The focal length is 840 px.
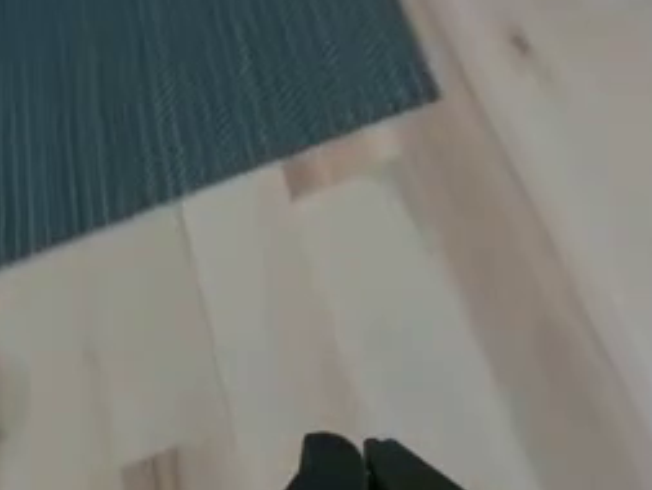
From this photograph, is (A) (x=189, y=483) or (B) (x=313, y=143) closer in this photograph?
(A) (x=189, y=483)

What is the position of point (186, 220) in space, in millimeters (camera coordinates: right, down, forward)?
(-56, -9, 334)

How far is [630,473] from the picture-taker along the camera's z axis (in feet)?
0.791

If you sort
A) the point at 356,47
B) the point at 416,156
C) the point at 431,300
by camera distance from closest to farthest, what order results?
the point at 431,300 → the point at 416,156 → the point at 356,47

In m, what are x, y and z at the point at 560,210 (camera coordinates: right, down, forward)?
(0.079, -0.011, 0.291)

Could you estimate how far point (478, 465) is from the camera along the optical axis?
25.4 cm

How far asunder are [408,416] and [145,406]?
9.6cm

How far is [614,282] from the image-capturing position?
27.2 cm

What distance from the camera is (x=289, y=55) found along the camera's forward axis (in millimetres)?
363

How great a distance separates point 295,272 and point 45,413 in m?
0.109

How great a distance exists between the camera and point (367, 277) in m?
0.298

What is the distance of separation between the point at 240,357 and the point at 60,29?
0.214 m

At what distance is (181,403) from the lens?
29.3 cm

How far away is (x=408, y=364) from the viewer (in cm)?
27.7

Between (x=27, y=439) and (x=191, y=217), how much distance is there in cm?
10.7

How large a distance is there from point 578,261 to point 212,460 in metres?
0.139

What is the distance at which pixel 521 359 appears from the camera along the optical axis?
0.267m

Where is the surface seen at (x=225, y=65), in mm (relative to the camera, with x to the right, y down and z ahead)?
(-44, -77, 371)

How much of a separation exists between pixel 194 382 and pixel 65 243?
95mm

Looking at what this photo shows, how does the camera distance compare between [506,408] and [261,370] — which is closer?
[506,408]

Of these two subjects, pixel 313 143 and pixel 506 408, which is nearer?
pixel 506 408

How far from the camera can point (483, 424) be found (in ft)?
0.852

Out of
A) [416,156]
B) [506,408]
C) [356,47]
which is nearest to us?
[506,408]
